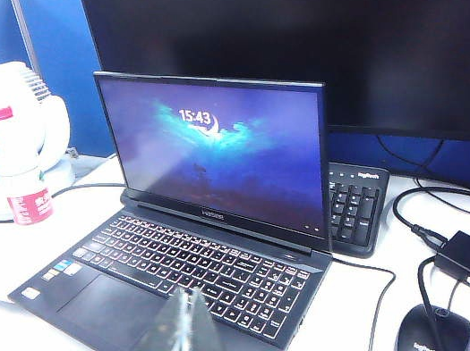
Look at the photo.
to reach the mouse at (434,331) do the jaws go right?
Yes.
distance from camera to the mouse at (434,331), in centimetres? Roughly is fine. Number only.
39
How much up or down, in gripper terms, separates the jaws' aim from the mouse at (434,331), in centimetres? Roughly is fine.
down 28
